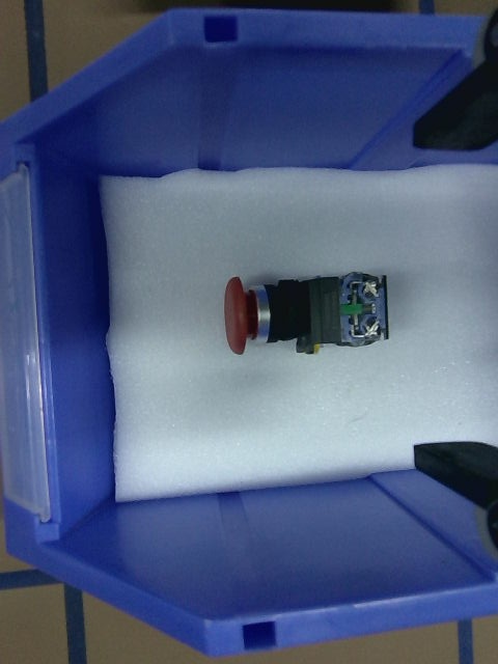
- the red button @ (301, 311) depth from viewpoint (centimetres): 23
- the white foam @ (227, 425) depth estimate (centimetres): 26
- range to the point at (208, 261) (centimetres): 26
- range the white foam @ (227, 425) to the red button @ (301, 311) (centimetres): 7
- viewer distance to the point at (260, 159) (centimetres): 25
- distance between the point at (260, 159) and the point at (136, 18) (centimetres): 12
